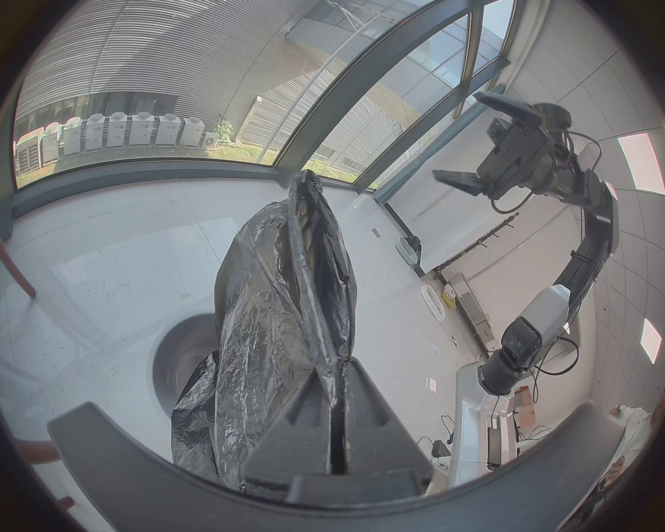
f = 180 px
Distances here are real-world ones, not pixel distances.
Could you work out the distance between pixel (x=408, y=196) and pixel (x=225, y=148)? Answer: About 9.6 feet
Could you work out the distance between pixel (x=382, y=346) and pixel (x=445, y=125)? Answer: About 10.6 feet
Could you work out the distance between pixel (x=468, y=286) and pixel (x=343, y=150)? Answer: About 10.3 feet
From the camera, how far is pixel (x=225, y=148)? Answer: About 2.4 feet
